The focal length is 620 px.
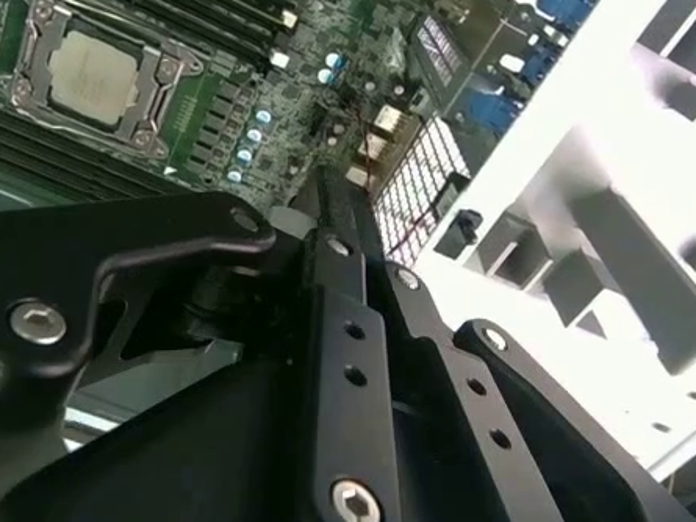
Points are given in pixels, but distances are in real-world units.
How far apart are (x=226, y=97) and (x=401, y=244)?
134 mm

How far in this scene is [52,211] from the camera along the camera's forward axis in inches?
3.49

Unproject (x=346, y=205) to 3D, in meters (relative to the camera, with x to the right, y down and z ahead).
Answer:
(-0.001, -0.014, 0.151)

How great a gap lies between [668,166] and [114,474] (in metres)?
0.398

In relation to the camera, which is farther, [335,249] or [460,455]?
[335,249]

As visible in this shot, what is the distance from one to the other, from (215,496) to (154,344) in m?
0.045

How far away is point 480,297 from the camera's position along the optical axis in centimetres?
44.7

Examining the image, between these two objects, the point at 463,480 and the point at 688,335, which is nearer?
the point at 463,480

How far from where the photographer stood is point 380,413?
0.270 ft

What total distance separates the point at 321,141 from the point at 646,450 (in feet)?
1.305

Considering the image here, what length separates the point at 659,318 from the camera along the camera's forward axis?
1.038 feet

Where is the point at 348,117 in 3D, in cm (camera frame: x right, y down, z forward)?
(0.0, -8.0, 34.7)

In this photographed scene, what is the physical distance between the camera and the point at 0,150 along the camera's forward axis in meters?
0.344

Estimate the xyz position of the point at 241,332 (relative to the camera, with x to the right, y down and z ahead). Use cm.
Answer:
(-2.0, 1.3, 11.6)

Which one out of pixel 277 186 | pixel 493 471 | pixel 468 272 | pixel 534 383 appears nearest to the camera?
pixel 493 471

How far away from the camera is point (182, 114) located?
341mm

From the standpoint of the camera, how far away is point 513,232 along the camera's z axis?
37.5 cm

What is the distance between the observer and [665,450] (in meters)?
0.547

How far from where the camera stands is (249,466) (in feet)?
0.242

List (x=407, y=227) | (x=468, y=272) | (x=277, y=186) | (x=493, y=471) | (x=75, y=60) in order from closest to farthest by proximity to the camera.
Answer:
1. (x=493, y=471)
2. (x=407, y=227)
3. (x=75, y=60)
4. (x=277, y=186)
5. (x=468, y=272)

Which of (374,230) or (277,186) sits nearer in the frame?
(374,230)

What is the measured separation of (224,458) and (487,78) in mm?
189

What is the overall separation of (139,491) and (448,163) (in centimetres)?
22.3
